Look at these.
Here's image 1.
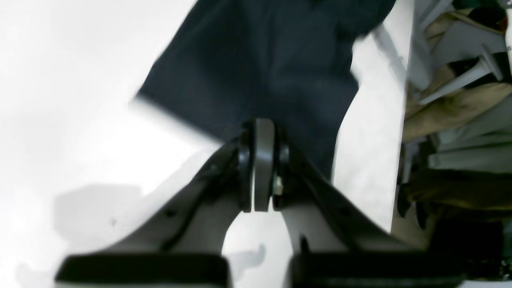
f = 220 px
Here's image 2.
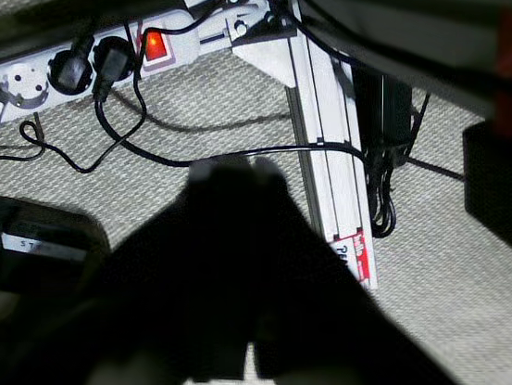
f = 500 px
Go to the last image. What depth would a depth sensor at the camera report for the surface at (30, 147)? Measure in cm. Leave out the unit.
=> 51
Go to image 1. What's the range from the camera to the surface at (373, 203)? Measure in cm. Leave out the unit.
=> 28
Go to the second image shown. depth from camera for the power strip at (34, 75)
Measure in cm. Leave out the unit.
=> 41
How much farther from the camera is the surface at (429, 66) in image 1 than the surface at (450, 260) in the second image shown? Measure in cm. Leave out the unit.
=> 44
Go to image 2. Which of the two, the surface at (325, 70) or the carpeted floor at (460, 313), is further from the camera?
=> carpeted floor at (460, 313)
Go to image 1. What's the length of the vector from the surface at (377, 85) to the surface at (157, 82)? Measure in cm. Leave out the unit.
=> 35
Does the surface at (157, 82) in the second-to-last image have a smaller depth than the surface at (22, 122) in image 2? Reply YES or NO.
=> YES
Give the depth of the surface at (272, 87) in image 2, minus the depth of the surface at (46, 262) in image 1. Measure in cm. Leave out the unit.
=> 41
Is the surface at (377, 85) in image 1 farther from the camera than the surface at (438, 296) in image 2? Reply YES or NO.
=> NO
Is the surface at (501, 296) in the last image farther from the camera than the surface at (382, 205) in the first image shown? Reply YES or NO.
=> YES
